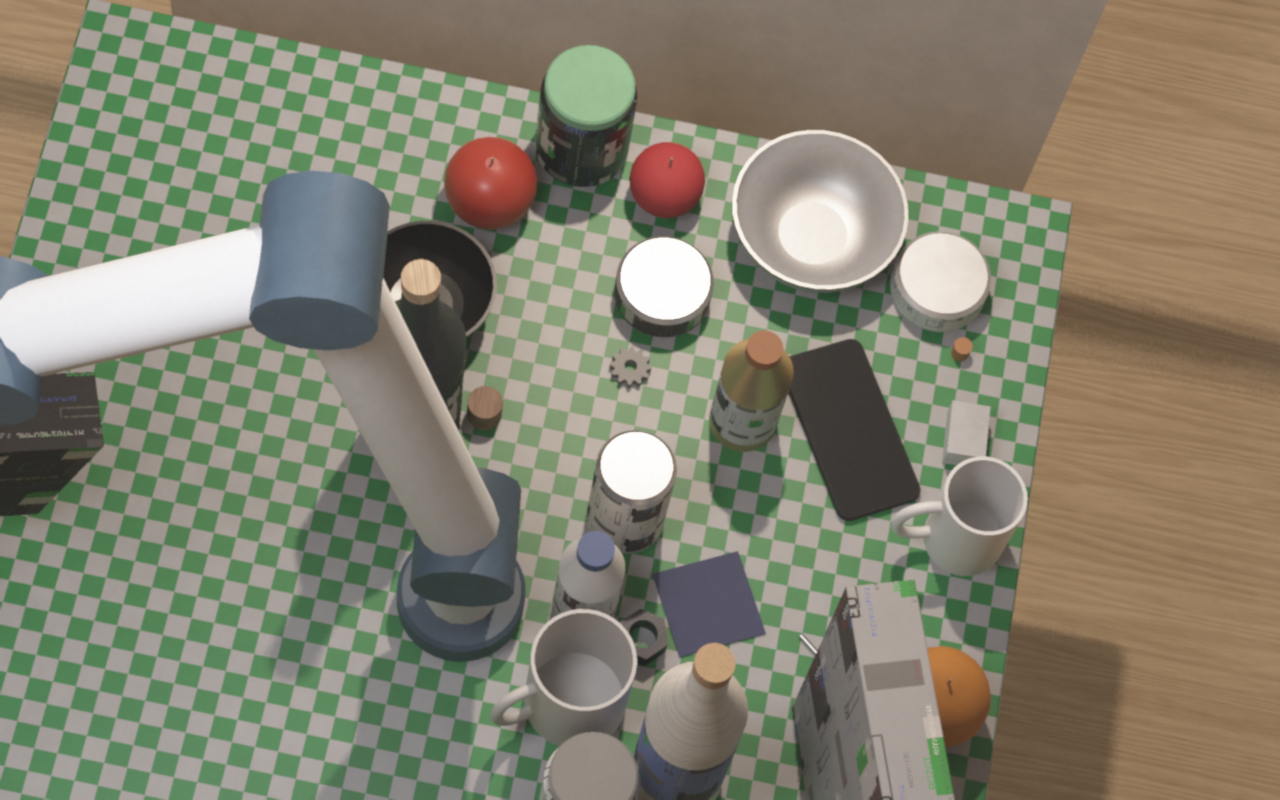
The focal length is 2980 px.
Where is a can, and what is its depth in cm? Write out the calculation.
Position in the image: (940, 281)
Endpoints: (922, 327), (958, 236)
Span in pixels = √((958 - 922)² + (327 - 236)²) = 98 px
Real span ≈ 8.9 cm
Depth = focal length × real span / span in pixels = 2980 × 8.9 / 98 = 270.6 cm
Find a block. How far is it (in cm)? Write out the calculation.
Position in the image: (965, 432)
Endpoints: (963, 460), (969, 403)
Span in pixels = √((969 - 963)² + (460 - 403)²) = 57 px
Real span ≈ 5.1 cm
Depth = focal length × real span / span in pixels = 2980 × 5.1 / 57 = 266.6 cm
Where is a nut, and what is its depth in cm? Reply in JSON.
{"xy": [652, 625], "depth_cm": 247.7}
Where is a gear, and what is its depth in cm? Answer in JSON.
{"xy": [627, 374], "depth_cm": 257.1}
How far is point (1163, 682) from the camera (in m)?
3.241
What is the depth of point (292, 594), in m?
2.477
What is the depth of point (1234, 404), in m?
3.378
